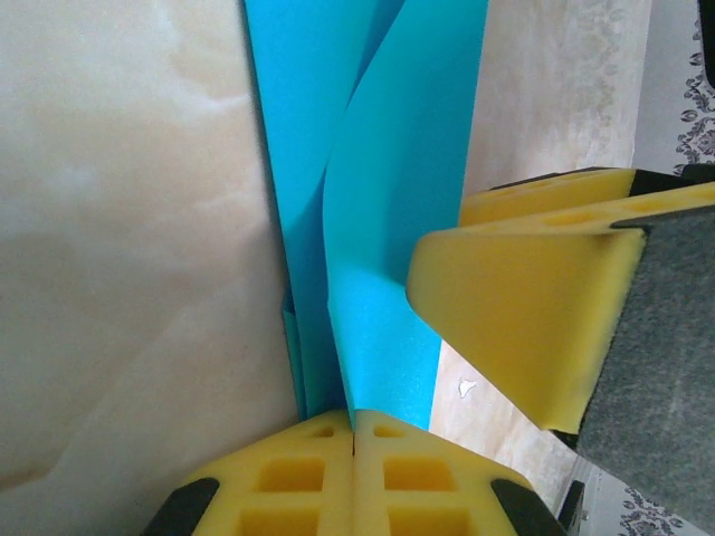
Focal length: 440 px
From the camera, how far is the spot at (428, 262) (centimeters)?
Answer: Looks like 8.5 cm.
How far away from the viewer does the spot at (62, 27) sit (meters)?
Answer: I'd say 0.049 m.
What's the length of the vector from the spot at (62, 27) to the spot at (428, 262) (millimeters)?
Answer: That's roughly 65 mm.
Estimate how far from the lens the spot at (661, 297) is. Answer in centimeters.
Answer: 6.1 cm.
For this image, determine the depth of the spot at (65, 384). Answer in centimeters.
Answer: Roughly 5.4 cm.
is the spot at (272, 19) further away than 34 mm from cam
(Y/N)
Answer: Y.
